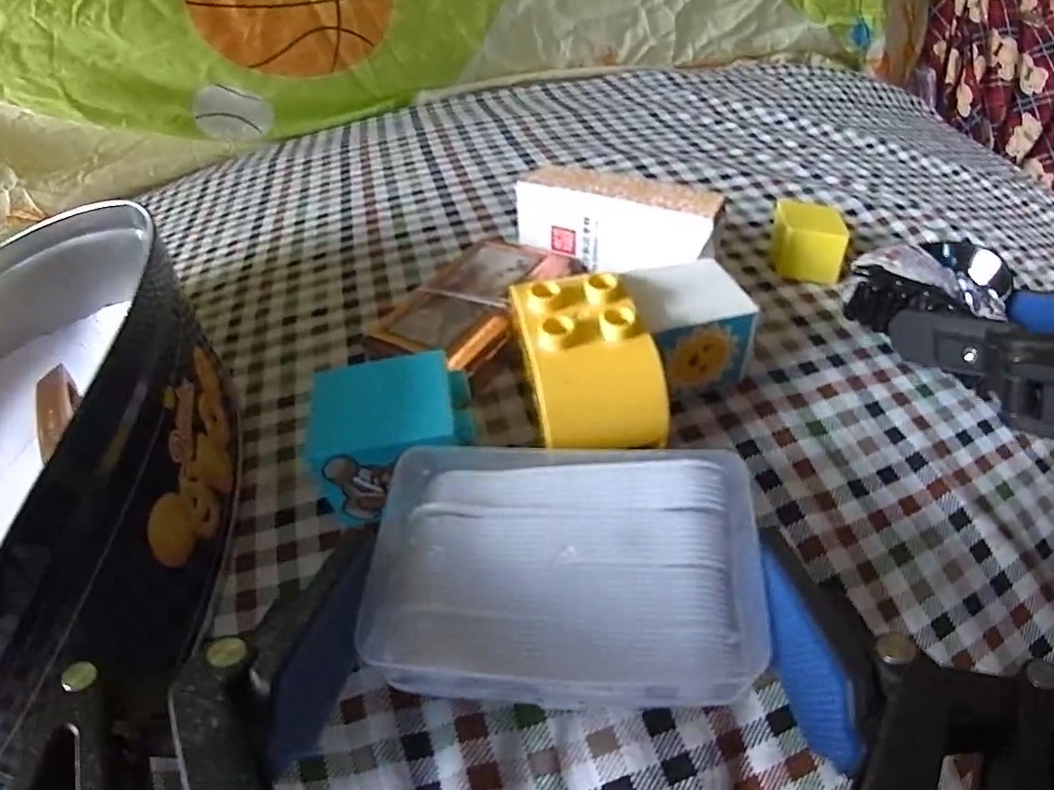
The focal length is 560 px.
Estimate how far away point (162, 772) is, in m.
0.090
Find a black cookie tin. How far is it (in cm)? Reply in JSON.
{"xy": [146, 423], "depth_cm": 11.0}
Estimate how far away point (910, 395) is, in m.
0.176
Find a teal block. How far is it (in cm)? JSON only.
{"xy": [381, 418], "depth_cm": 13.6}
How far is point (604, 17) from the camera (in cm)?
41.4
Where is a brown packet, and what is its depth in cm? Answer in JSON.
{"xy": [459, 313], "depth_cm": 18.8}
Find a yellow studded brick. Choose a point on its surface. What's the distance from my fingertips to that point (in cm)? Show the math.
Where the fingertips would meet: at (560, 535), depth ≈ 13.1 cm
Yellow studded brick: at (592, 359), depth ≈ 13.8 cm
Forward = object depth − fingertip depth = 13.8 − 13.1 = 0.7 cm
Right of the fingertips ≈ 0.8 cm
Down from the fingertips ≈ -4.2 cm
Total distance = √(forward² + right² + down²) = √(0.7² + 0.8² + (-4.2)²) = 4.3 cm
